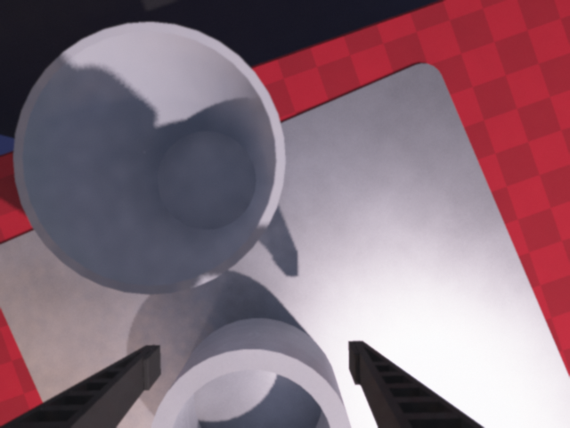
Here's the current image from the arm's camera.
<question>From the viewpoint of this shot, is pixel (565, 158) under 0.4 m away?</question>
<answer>yes</answer>
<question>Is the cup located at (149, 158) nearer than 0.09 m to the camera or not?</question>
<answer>no</answer>
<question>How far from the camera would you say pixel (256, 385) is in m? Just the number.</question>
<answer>0.217</answer>
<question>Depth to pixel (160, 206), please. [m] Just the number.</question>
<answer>0.206</answer>
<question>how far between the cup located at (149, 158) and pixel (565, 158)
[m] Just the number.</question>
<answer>0.241</answer>
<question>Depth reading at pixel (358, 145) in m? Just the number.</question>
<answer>0.215</answer>
